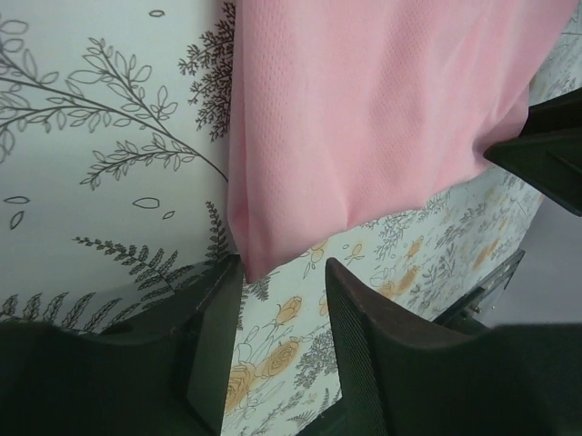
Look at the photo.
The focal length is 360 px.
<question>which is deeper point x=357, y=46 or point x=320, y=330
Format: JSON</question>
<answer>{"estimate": "point x=320, y=330"}</answer>
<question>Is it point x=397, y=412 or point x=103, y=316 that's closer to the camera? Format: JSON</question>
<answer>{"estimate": "point x=397, y=412"}</answer>
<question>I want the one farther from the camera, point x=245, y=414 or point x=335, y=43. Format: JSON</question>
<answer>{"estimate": "point x=245, y=414"}</answer>
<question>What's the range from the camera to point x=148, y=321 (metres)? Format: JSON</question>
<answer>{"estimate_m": 0.079}</answer>
